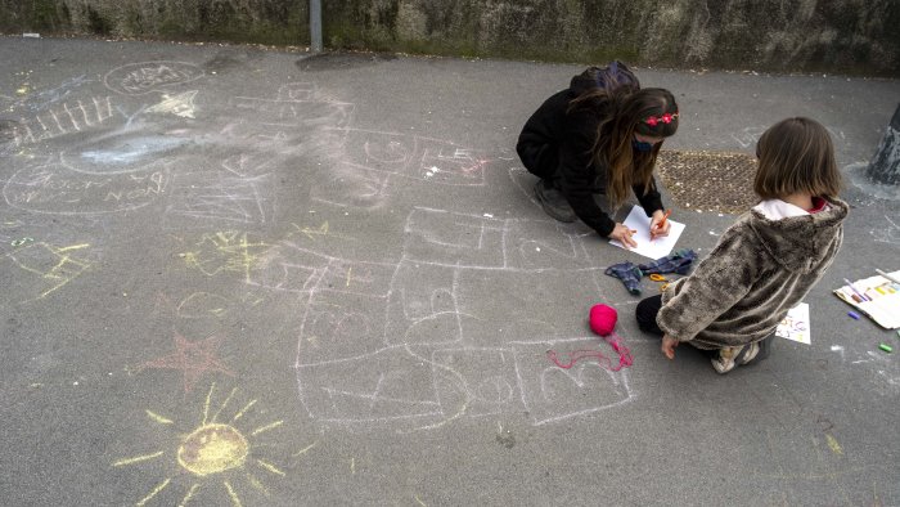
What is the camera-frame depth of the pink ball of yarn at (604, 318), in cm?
328.3
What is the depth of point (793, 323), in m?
3.440
